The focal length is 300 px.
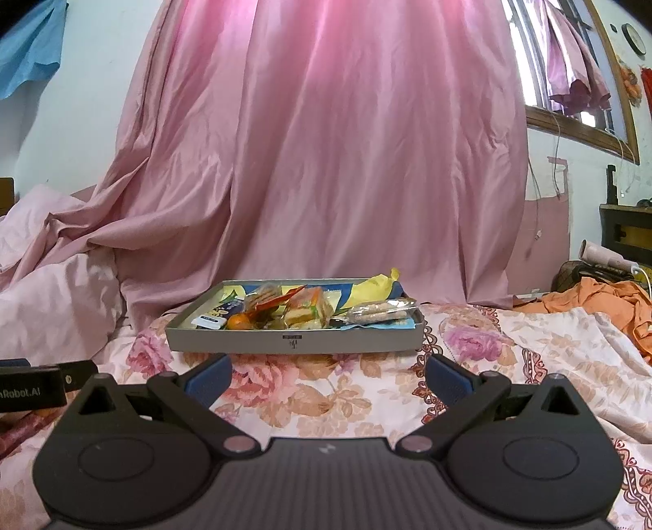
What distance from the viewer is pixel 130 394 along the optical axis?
71 mm

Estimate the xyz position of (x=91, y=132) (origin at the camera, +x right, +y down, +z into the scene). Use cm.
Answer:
(-80.5, -51.3, 68.8)

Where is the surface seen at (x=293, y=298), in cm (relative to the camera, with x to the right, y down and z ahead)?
(-4.8, 1.9, 40.7)

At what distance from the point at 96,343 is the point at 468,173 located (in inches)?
34.56

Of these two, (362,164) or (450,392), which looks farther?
(362,164)

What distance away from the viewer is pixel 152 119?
51.0cm

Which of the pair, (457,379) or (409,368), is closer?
(457,379)

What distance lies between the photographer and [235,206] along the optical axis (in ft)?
1.789

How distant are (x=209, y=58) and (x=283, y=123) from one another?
28.0 cm

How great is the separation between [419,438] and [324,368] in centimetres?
34.1

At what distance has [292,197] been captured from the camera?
26.18 inches

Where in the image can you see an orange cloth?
(603, 301)

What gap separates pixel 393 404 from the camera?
0.355 meters

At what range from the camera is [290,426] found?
1.062ft

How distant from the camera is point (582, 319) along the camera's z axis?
456 millimetres

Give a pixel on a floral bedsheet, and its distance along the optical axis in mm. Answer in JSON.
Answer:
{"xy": [529, 366], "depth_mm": 352}

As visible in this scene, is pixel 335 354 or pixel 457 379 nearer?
pixel 457 379

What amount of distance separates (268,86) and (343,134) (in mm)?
196

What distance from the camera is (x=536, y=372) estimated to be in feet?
1.144

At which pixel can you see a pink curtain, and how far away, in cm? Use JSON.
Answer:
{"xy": [333, 155], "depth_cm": 62.0}
